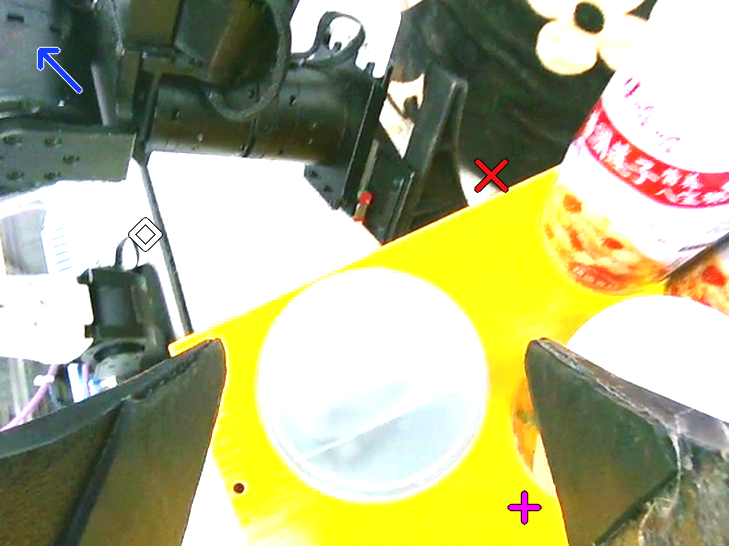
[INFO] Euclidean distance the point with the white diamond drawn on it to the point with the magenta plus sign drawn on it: 55.6 cm
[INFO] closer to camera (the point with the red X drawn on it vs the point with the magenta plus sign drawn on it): the point with the magenta plus sign drawn on it
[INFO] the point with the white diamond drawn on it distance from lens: 63.3 cm
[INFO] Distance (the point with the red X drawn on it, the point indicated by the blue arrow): 42.5 cm
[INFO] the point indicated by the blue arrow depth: 21.3 cm
